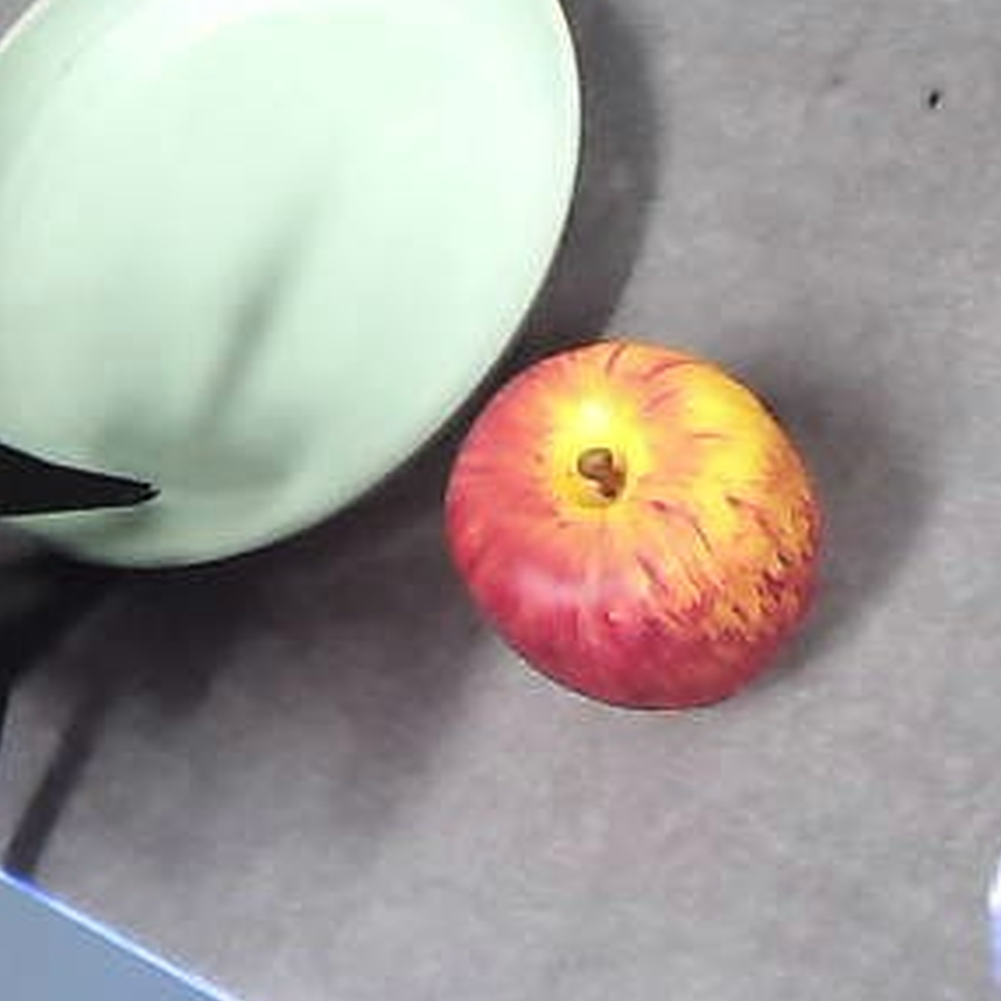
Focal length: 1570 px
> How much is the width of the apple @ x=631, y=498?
Approx. 0.076 metres
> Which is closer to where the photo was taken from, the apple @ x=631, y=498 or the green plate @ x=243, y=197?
The apple
